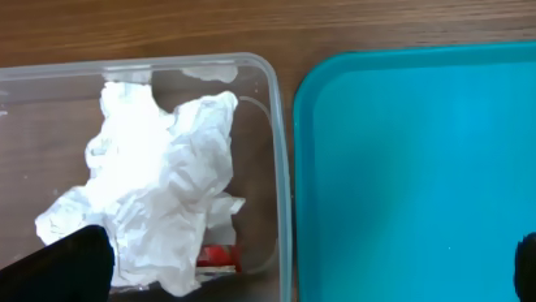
[request] Looking at the image, is the napkin at (160, 177) situated on the gripper's left or right?
[reply] left
[request] In gripper-forward terms, how far away is the napkin at (160, 177) from the tips (centimeters)? Leave out the unit.
[reply] 19.3
